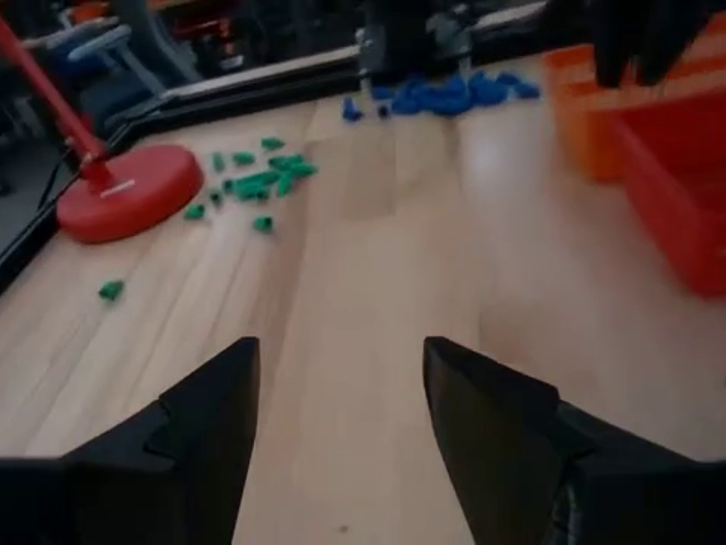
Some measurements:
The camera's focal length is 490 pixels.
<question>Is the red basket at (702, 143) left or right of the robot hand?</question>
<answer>right</answer>
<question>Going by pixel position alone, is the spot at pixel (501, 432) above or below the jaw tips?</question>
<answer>below</answer>
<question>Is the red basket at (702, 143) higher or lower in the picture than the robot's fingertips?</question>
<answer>higher</answer>
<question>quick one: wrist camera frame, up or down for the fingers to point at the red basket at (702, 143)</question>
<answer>up</answer>
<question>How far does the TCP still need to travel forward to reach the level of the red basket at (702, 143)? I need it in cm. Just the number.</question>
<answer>19.7</answer>
